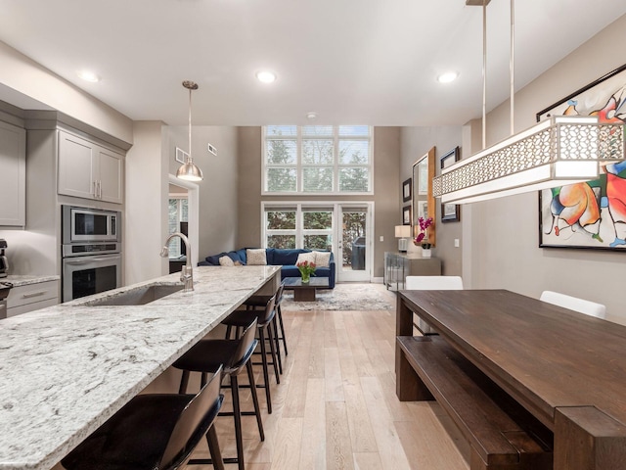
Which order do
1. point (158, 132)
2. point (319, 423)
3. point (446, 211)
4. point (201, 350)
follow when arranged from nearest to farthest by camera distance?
1. point (201, 350)
2. point (319, 423)
3. point (158, 132)
4. point (446, 211)

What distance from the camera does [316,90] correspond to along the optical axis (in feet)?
9.16

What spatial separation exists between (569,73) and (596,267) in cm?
145

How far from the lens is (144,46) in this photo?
83.9 inches

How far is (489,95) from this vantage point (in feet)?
9.55

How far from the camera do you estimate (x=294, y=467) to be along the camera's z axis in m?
1.55

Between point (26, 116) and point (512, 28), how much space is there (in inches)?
144

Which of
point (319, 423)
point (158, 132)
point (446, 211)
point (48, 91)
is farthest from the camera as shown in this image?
point (446, 211)

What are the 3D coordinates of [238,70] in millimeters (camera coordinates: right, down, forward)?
(-621, -1359, 2449)

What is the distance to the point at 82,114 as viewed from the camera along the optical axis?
2783 mm

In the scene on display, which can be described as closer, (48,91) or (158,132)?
(48,91)

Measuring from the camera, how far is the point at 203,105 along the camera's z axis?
10.2 feet

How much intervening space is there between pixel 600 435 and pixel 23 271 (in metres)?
3.74

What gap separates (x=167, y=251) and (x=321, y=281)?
3716 millimetres

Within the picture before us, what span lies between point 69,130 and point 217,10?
200 centimetres

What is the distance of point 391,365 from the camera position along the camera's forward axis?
2.72m

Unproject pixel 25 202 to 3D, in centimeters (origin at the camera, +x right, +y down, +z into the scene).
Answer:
(-251, -29, 258)

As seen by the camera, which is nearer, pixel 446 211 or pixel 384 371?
pixel 384 371

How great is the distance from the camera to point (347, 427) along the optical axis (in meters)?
1.86

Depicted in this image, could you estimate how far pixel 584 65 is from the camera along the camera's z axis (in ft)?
6.89

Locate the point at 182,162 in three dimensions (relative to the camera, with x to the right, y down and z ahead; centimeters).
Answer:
(-198, -111, 449)

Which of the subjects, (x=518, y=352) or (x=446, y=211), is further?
(x=446, y=211)

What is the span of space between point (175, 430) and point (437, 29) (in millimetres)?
2490
